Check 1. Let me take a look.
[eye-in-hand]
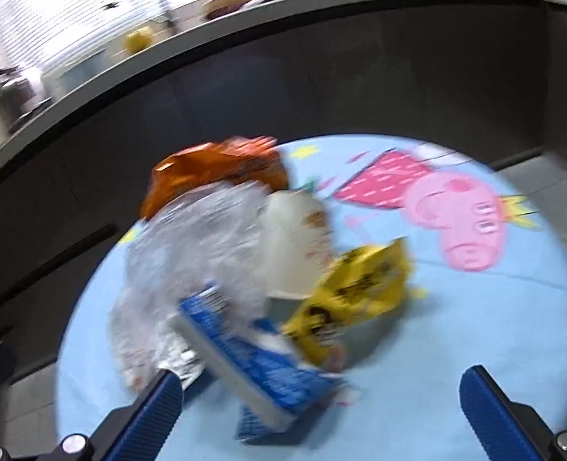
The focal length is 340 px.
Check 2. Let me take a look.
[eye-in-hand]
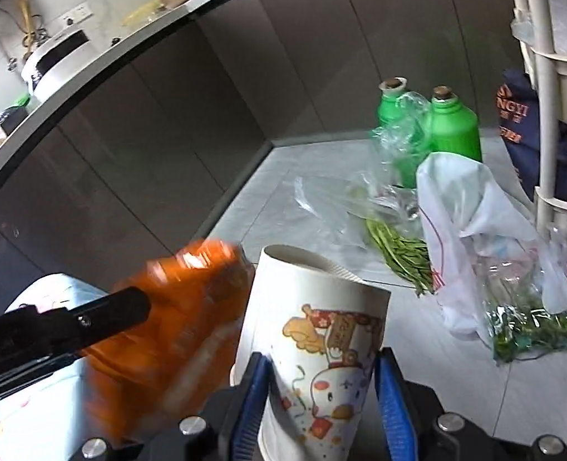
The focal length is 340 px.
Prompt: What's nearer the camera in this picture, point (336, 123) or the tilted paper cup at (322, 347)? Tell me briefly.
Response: I'd say the tilted paper cup at (322, 347).

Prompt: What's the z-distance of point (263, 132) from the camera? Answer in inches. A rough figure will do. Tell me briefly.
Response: It's roughly 60 inches from the lens.

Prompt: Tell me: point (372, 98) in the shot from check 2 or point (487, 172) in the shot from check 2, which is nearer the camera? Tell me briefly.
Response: point (487, 172) in the shot from check 2

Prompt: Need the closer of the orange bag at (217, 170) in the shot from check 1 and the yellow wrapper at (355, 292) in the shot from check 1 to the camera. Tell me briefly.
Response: The yellow wrapper, by the look of it.

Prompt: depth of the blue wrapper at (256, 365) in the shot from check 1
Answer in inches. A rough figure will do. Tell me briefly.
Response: About 7 inches from the camera.

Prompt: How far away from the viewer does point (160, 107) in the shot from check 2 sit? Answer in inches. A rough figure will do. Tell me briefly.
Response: Approximately 44 inches.

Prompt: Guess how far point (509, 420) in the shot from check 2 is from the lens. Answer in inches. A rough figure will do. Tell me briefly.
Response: It's roughly 18 inches from the lens.

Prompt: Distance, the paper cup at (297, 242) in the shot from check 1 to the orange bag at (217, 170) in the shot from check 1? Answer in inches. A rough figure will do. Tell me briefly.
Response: Roughly 4 inches in a straight line.

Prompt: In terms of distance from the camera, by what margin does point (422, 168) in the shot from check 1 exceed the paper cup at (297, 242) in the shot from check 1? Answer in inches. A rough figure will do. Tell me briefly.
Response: 5 inches more distance.

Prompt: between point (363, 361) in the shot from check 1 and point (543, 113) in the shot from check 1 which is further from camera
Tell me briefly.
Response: That's point (543, 113) in the shot from check 1.

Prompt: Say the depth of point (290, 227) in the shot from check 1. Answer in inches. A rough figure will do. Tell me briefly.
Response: Depth: 10 inches.

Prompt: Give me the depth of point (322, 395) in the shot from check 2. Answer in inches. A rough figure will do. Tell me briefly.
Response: Point (322, 395) in the shot from check 2 sits about 4 inches away.

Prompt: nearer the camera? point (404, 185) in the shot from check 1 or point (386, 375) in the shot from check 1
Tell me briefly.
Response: Looks like point (386, 375) in the shot from check 1.

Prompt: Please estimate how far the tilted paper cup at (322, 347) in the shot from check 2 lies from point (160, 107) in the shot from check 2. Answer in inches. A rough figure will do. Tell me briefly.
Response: Roughly 48 inches in a straight line.

